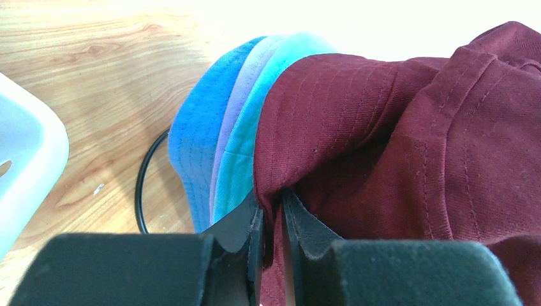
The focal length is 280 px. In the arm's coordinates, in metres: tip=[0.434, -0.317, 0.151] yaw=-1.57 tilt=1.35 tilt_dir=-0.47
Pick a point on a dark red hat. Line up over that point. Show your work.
Dark red hat: pixel (399, 141)
Where the gripper would land: (274, 189)
Error right in the image ≈ -0.011 m, after correcting for the viewing angle (in raw pixels, the point is right of the landing spot)
Error up in the image ≈ 0.019 m
Image right, in the arm's axes = (cos(yaw), sin(yaw)) = (cos(-1.57), sin(-1.57)) = (0.001, -1.000)
Image up, in the arm's axes = (-sin(yaw), cos(yaw)) = (1.000, 0.001)
Move = error right × image right + error up × image up = -0.011 × (0.001, -1.000) + 0.019 × (1.000, 0.001) = (0.019, 0.011) m
Target = tip + move = (0.434, -0.317) + (0.019, 0.011) = (0.453, -0.306) m
Length of the move = √(0.019² + 0.011²) = 0.022 m
Lined up to begin with (within 0.02 m)? 0.022 ≥ 0.02, so no
